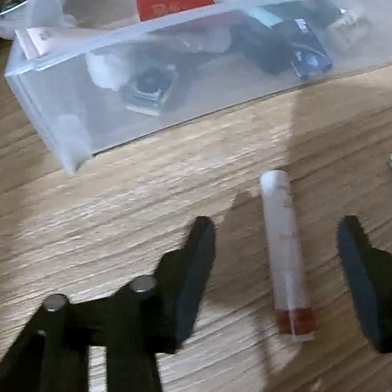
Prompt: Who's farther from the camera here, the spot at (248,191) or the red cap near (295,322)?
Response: The spot at (248,191) is the farther one.

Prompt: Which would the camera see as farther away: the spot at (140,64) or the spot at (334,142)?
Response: The spot at (334,142).

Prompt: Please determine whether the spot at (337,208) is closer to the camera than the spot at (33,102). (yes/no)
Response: no

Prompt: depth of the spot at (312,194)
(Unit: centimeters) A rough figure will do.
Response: Roughly 16cm.

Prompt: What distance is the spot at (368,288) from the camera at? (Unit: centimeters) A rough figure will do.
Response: The depth is 7cm.

